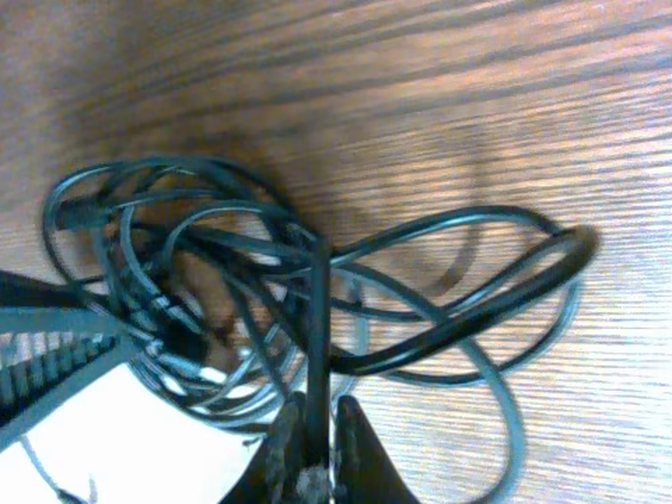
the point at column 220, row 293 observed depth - 6.8 inches
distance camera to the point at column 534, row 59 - 4.5 inches
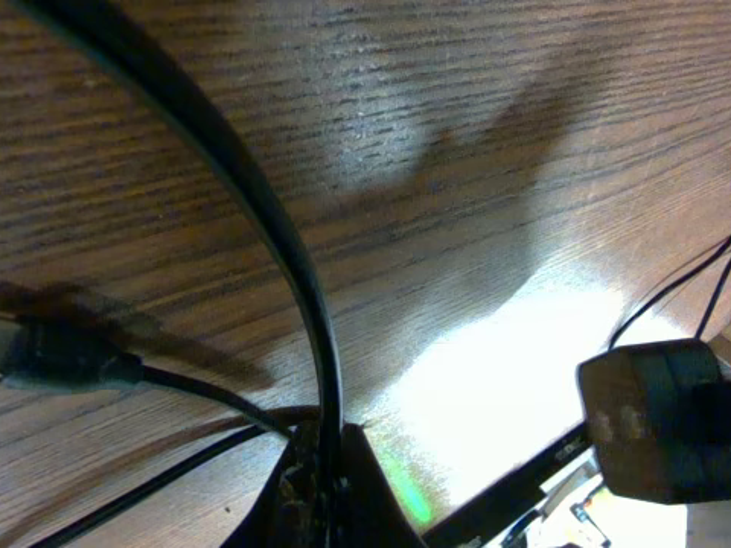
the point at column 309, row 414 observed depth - 5.6 inches
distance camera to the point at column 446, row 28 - 3.3 inches
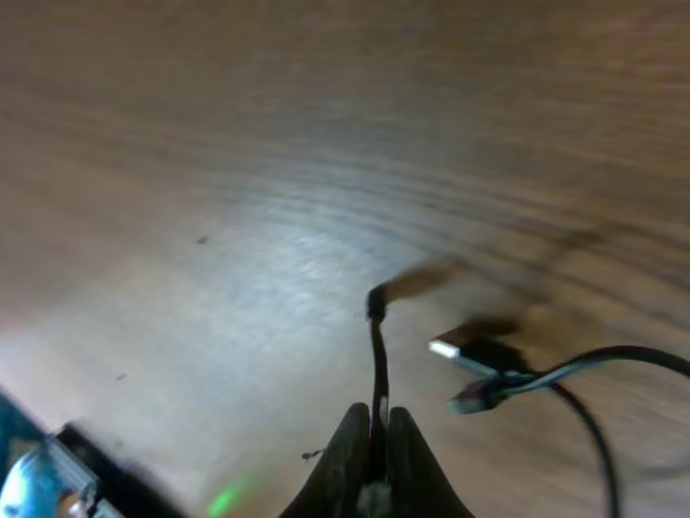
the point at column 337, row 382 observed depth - 8.6 inches
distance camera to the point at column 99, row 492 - 17.7 inches
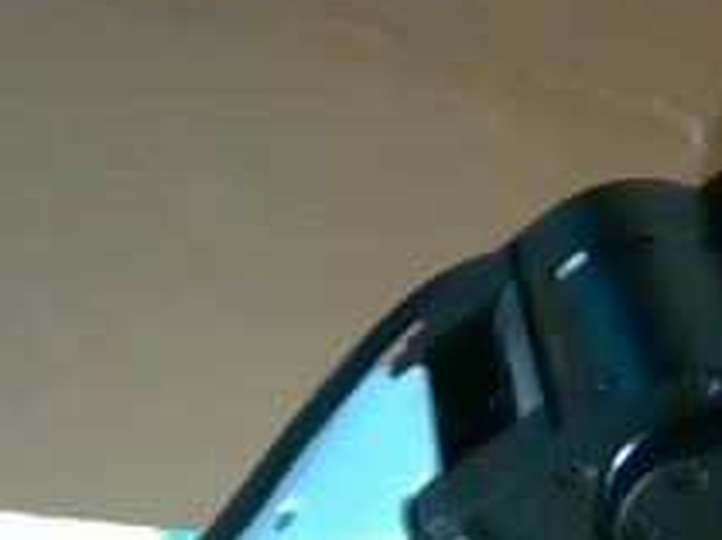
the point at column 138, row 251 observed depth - 35.0 inches
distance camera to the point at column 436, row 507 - 7.4 inches
